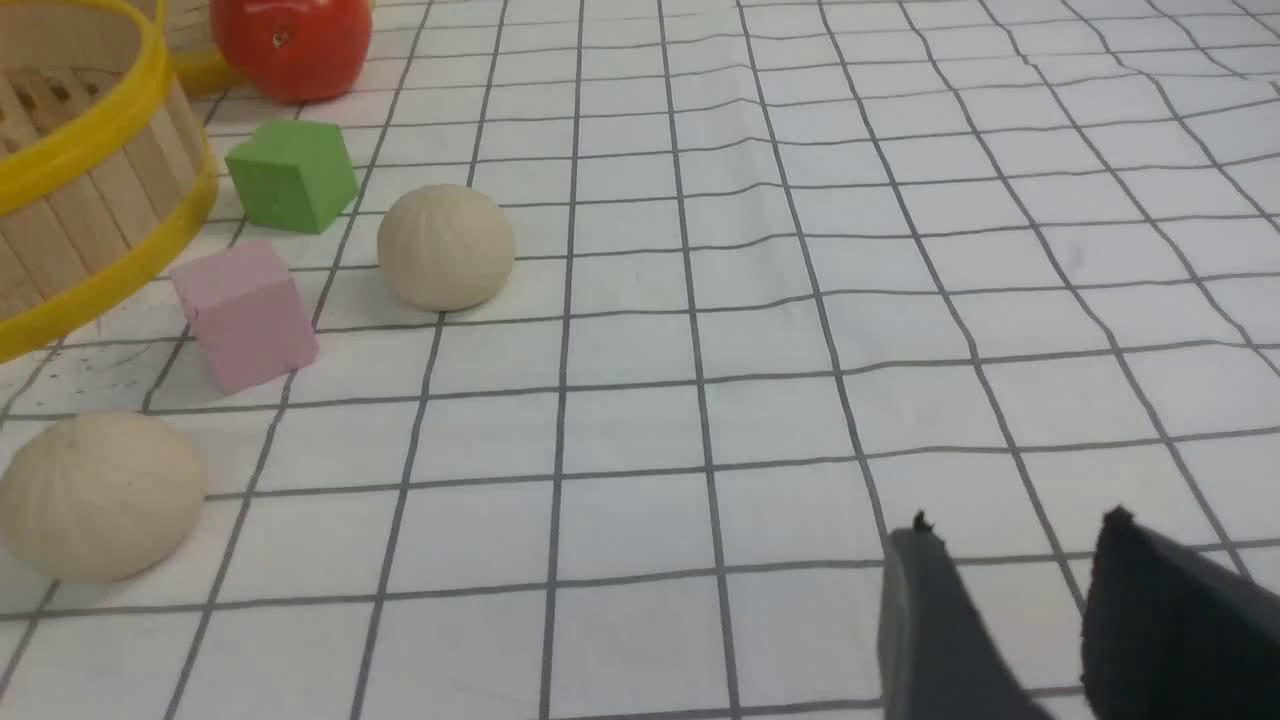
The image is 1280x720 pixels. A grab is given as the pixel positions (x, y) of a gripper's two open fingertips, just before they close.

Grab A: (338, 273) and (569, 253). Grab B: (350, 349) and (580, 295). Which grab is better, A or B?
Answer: A

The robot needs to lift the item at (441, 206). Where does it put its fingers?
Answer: [[336, 279], [568, 265]]

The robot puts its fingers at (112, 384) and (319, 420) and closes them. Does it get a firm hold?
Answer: No

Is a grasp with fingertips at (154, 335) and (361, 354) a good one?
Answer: Yes

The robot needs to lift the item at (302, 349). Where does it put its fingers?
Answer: [[176, 369], [335, 308]]

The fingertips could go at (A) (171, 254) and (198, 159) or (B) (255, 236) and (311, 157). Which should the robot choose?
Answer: B

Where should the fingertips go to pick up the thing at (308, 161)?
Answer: [[295, 232], [368, 163]]

